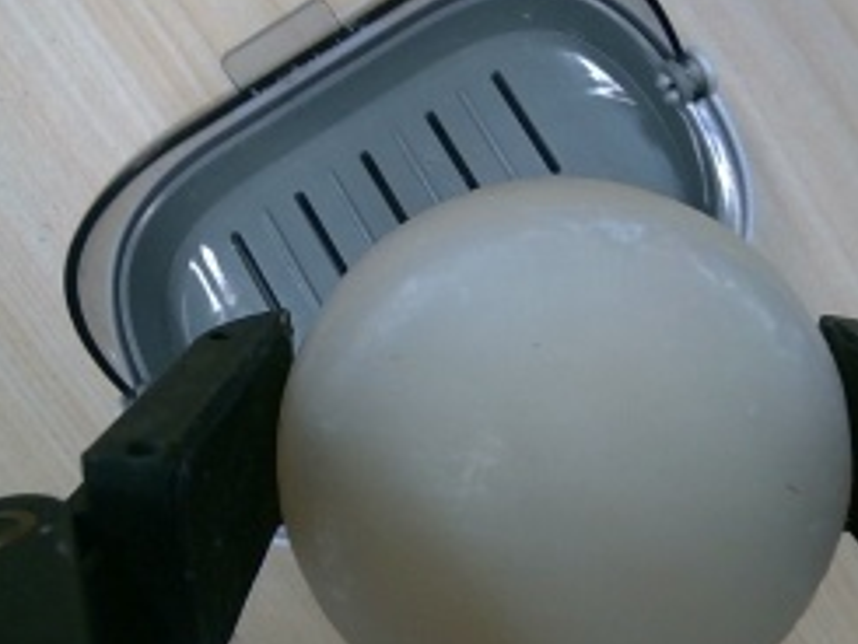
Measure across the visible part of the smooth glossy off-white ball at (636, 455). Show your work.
True size ≈ 6.0 cm
Edge pixels: (281, 455), (849, 455)
Size in the image = 849 - 281 = 568 px
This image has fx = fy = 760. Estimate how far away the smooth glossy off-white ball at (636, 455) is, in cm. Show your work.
Depth = focal length · true size / size in the image = 760 · 6.0 / 568 = 8.0 cm
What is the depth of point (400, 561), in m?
0.078
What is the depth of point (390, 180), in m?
0.184
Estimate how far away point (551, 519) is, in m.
0.075
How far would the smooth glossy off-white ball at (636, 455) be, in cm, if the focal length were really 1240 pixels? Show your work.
Depth = focal length · true size / size in the image = 1240 · 6.0 / 568 = 13.1 cm
